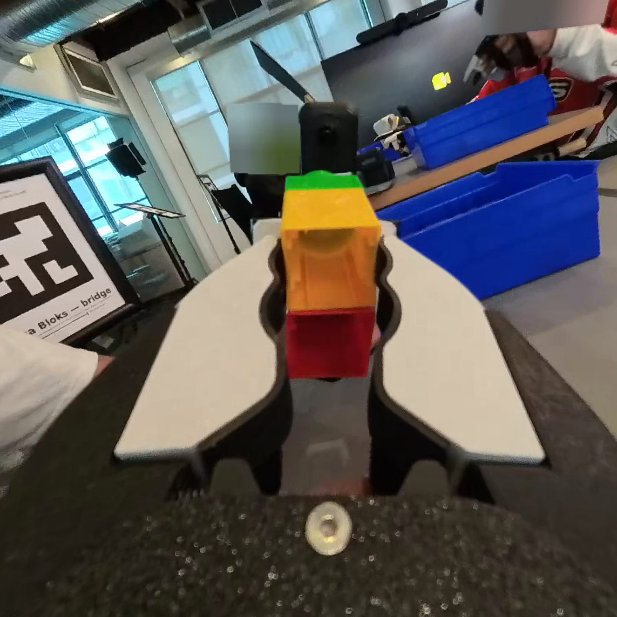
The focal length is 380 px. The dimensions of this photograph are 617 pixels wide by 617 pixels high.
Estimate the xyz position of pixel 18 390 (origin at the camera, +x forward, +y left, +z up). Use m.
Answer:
(0.422, 0.297, -0.078)

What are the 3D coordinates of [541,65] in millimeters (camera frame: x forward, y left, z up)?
(773, -540, 567)

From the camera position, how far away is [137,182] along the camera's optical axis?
4.532m

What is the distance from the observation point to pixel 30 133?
13.269 ft

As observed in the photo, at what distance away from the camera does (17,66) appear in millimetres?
3141

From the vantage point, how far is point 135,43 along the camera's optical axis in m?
4.037

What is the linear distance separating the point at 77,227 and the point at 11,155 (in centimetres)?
464.8

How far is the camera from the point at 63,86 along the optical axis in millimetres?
3597

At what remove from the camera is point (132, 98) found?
445.1 cm

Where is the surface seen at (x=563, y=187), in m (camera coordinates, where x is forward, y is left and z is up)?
(0.345, -0.255, 0.123)

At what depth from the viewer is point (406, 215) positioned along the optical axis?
55.8 cm

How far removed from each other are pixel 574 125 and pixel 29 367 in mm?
989

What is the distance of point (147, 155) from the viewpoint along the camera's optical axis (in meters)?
4.742

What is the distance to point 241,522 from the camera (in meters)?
0.054
